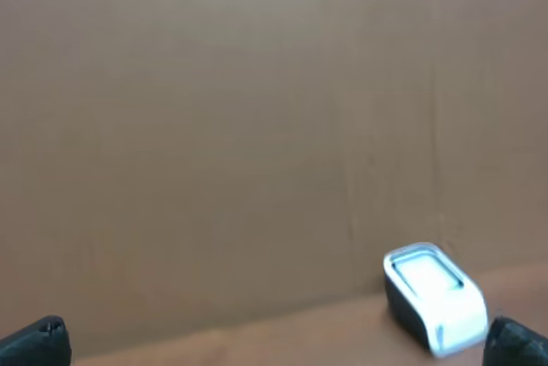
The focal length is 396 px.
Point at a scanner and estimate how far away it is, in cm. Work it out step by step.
Pixel: (436, 298)
Endpoints: (404, 329), (461, 270)
Span in pixels = sqrt((461 - 404)**2 + (329 - 270)**2) = 82 px
Actual span ~ 11.1 cm
Depth = focal length * actual span / span in pixels = 396 * 11.1 / 82 = 53.6 cm
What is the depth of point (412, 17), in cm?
54.4
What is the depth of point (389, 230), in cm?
63.7
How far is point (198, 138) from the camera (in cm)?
57.7
